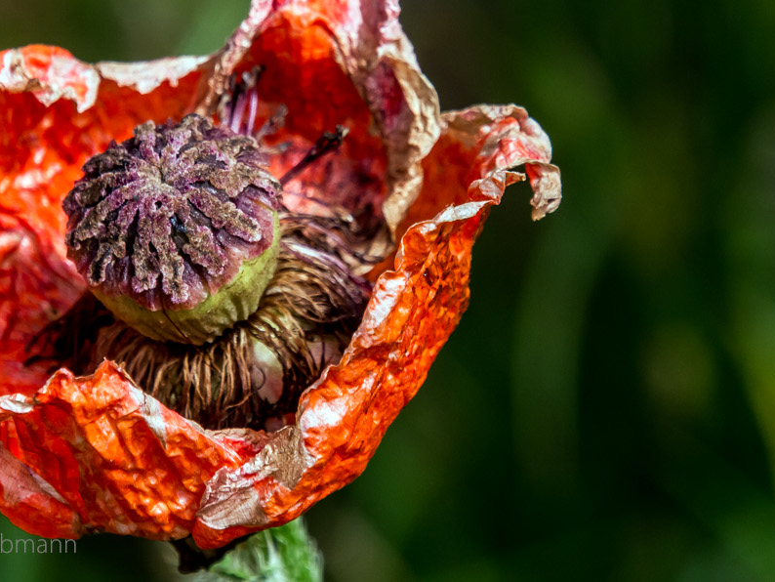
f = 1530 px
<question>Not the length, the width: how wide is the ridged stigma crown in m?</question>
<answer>0.024</answer>
